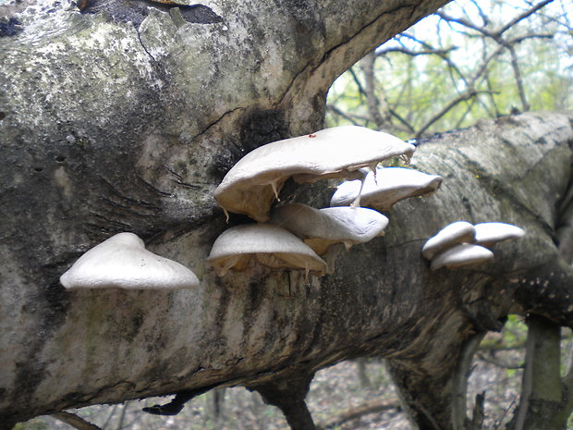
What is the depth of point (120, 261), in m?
0.316
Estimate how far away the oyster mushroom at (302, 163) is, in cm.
33.8
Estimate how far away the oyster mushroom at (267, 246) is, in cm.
37.8
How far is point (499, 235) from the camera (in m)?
0.551
